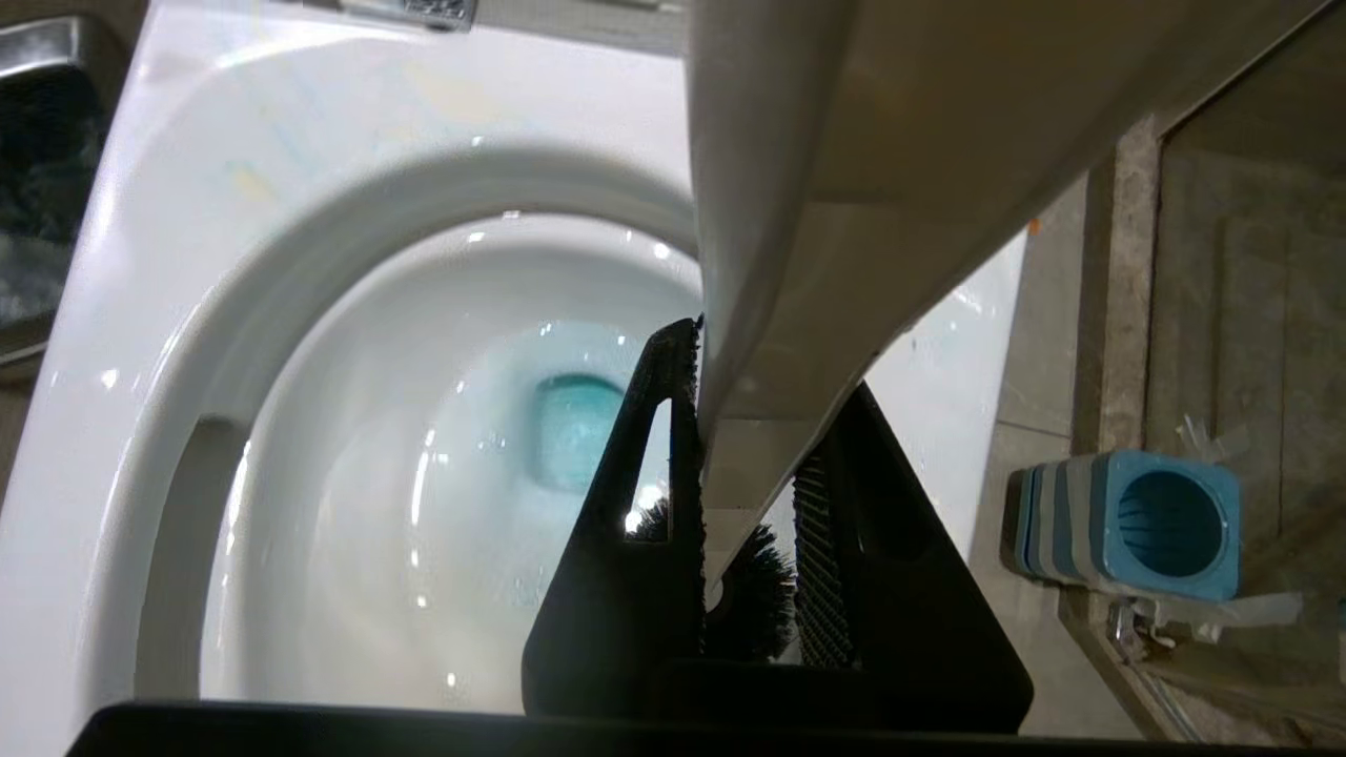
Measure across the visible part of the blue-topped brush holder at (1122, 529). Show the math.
Actual size ≈ 10.7 cm
Edges: (1117, 592), (1129, 450)
Apparent size = √((1129 − 1117)² + (592 − 450)²) = 143 px
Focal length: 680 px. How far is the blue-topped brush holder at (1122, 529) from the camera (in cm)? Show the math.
Depth = focal length × actual size ÷ apparent size = 680 × 10.7 ÷ 143 = 50.9 cm
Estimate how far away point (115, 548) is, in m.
0.255
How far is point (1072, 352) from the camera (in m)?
0.695
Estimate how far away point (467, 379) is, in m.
0.409
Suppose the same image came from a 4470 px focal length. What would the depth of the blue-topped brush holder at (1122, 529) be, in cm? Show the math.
Depth = focal length × actual size ÷ apparent size = 4470 × 10.7 ÷ 143 = 334.5 cm
